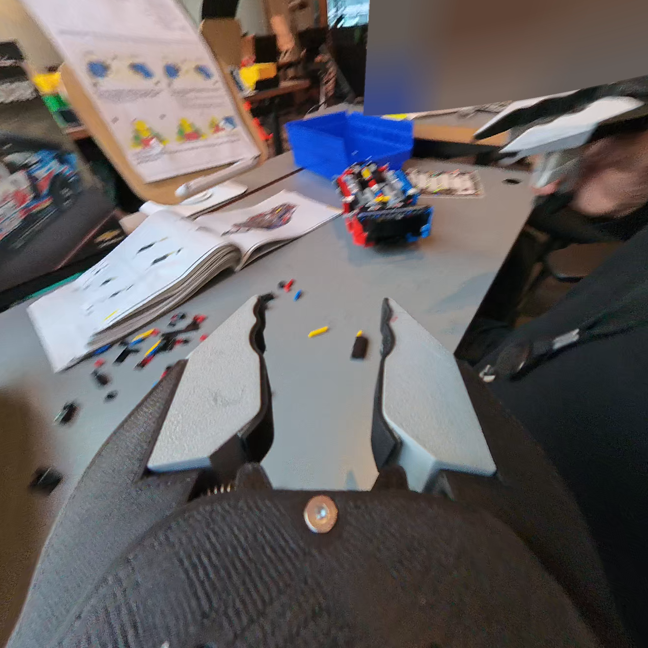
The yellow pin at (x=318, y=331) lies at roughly 33.7 centimetres from the camera.
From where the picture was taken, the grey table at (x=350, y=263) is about 44.2 centimetres away.
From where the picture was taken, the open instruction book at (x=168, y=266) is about 40.0 centimetres away.
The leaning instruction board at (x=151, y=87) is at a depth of 50.4 centimetres.
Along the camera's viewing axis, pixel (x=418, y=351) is 9.5 centimetres out.
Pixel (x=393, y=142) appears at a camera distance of 72.4 centimetres.
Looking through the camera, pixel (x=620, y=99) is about 22.2 centimetres away.
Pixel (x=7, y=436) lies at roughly 27.1 centimetres from the camera.
